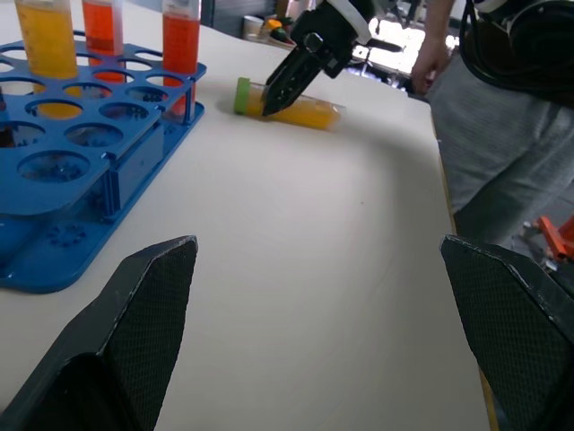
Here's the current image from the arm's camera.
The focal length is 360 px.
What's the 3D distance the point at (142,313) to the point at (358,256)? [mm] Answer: 185 mm
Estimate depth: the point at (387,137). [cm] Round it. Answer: 42 cm
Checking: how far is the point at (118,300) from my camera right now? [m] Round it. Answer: 0.06 m
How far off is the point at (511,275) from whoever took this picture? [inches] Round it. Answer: 3 in
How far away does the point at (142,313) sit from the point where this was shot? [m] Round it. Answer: 0.07 m
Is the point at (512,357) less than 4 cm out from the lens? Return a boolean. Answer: false
